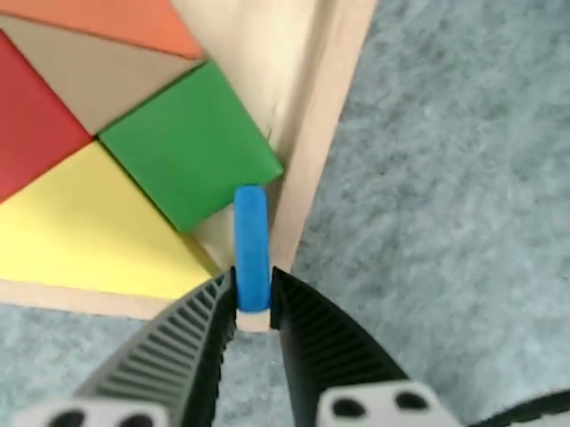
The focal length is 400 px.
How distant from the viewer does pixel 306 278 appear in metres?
0.136

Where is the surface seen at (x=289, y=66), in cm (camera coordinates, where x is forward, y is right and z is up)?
(9.3, 0.3, 3.3)

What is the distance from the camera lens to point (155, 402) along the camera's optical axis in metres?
0.073

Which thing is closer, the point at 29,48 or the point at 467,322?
the point at 29,48

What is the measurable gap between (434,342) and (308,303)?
0.299 ft

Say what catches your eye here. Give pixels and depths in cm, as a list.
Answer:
- green square (190,153): 9.8 cm
- yellow triangle (89,233): 10.7 cm
- square wooden tray (313,174): 10.3 cm

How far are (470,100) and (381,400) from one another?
7.5 centimetres

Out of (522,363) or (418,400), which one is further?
(522,363)

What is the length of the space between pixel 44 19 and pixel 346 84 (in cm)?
6.3

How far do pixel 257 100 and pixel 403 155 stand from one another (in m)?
0.043

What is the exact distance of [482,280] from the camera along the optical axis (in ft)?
0.480

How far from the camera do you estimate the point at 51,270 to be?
0.112 metres

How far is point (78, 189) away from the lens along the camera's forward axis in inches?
3.92

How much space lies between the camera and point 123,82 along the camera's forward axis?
0.287 feet

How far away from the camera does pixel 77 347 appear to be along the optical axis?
14.0 centimetres

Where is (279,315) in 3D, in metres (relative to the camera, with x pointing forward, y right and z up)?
(0.106, 0.001, -0.028)

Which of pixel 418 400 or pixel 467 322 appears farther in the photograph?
pixel 467 322

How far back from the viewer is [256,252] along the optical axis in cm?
10.4
